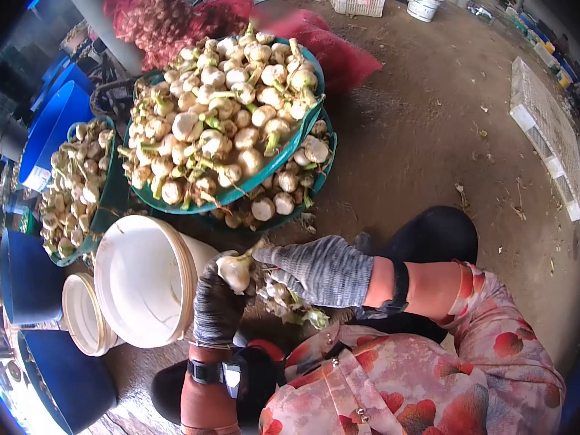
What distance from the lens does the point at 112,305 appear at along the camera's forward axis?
0.42 meters

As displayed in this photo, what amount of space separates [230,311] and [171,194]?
0.871 feet

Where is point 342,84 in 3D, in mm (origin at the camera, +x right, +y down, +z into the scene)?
(216, -553, 788)

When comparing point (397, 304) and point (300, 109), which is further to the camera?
point (300, 109)

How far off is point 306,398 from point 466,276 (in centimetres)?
27.1

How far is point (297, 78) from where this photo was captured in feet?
1.28

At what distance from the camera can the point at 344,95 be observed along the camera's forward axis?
31.94 inches

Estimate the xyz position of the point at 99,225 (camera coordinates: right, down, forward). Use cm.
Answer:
(-52.1, 2.0, 44.5)

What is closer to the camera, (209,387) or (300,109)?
(209,387)

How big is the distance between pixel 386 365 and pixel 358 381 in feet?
0.13

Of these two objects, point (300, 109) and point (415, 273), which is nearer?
point (415, 273)

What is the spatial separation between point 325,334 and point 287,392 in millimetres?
162

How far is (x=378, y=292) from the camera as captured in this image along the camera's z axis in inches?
9.69

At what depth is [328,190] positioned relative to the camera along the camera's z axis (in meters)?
0.77

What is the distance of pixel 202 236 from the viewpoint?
2.796 feet

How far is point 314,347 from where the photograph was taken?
0.37 meters

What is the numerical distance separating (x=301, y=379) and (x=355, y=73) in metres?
0.98

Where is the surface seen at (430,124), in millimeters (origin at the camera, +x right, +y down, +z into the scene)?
(638, -425, 803)

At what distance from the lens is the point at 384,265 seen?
25.9cm

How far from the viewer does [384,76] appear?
87.3 centimetres

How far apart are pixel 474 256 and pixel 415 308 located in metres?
0.18
